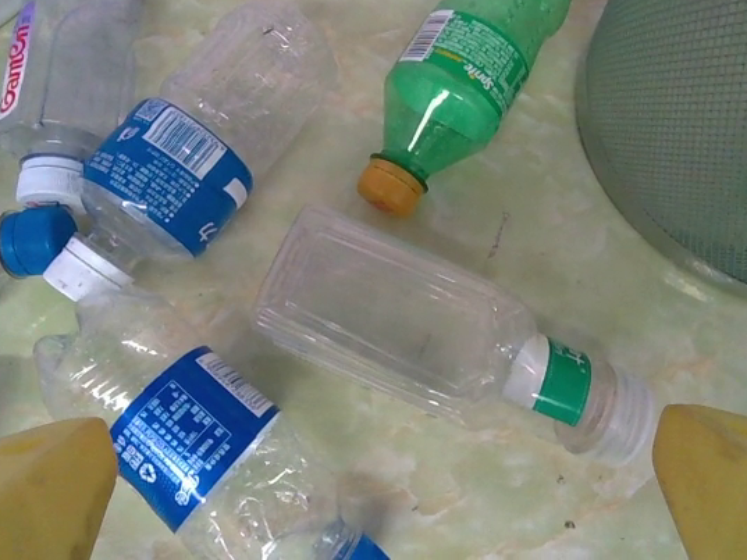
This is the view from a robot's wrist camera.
- If the green bottle at x=456, y=79 were pushed toward the left edge of the photo, would it get horizontally farther from the blue-labelled bottle at x=181, y=164?
- No
- Plotting raw top-origin pixel (x, y) centers on a standard y-up chart, which point sits nearer the chart's bottom, the green bottle at x=456, y=79 or the blue-labelled bottle at x=181, y=164?
- The green bottle
- Would pulling the cap at x=32, y=234 toward the blue-labelled bottle at x=181, y=164 mean dragging it to the right in the image?
- Yes
- If x increases rightward in the image, is the image x of the cap at x=32, y=234 minus the image x of the green bottle at x=456, y=79 positive or negative?
- Negative
- If you wanted to hide one of these under the other, which would go underneath, the cap at x=32, y=234 or the blue-labelled bottle at x=181, y=164?
- The cap
